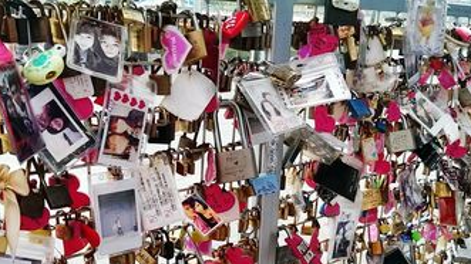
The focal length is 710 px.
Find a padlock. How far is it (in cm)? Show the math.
Position in the image: (234, 156)
Opposite edges: (229, 101), (236, 180)
Size in the image = sqrt((236 - 229)**2 + (180 - 101)**2) = 79 px
Real size ~ 9.4 cm
Depth = focal length * real size / size in the image = 710 * 9.4 / 79 = 84.5 cm
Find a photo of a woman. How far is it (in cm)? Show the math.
Position in the image: (97, 48)
Opposite edges: (78, 19), (117, 81)
Size in the image = sqrt((117 - 78)**2 + (81 - 19)**2) = 73 px
Real size ~ 7.0 cm
Depth = focal length * real size / size in the image = 710 * 7.0 / 73 = 68.1 cm
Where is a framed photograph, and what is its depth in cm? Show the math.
Position in the image: (16, 111)
Opposite edges: (2, 66), (30, 155)
Size in the image = sqrt((30 - 2)**2 + (155 - 66)**2) = 93 px
Real size ~ 8.6 cm
Depth = focal length * real size / size in the image = 710 * 8.6 / 93 = 65.7 cm
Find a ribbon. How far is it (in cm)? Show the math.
Position in the image: (9, 196)
Opposite edges: (2, 165), (16, 250)
Size in the image = sqrt((16 - 2)**2 + (250 - 165)**2) = 86 px
Real size ~ 8.2 cm
Depth = focal length * real size / size in the image = 710 * 8.2 / 86 = 67.7 cm
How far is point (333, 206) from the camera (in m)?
1.045
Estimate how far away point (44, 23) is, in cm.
65.9
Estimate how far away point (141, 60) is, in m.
0.739
